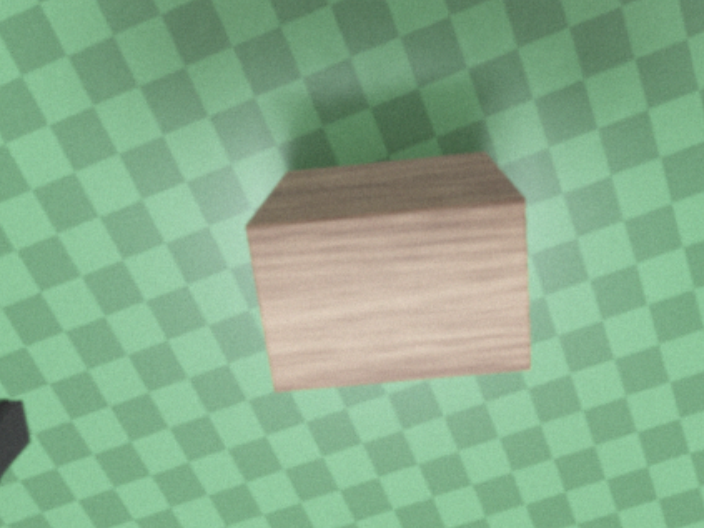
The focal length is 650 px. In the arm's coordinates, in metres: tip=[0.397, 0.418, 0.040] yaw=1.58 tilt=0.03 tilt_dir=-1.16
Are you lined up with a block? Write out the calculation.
Block: pixel (391, 272)
Going straight down, the gripper lands at: (377, 288)
Error right in the picture: about 0.003 m
Error up in the picture: about 0.004 m
Picture right, in the arm's axes = (cos(yaw), sin(yaw)) = (cos(1.58), sin(1.58)) = (-0.009, 1.000)
Picture up, in the arm's axes = (-sin(yaw), cos(yaw)) = (-1.000, -0.009)
Move = error right * picture right + error up * picture up = 0.003 * (-0.009, 1.000) + 0.004 * (-1.000, -0.009) = (-0.004, 0.003) m
New position = tip + move = (0.397, 0.418) + (-0.004, 0.003) = (0.393, 0.421) m
Length of the move = sqrt((-0.004)^2 + 0.003^2) = 0.005 m
Lined up (within 0.02 m)? 0.005 < 0.02, so yes
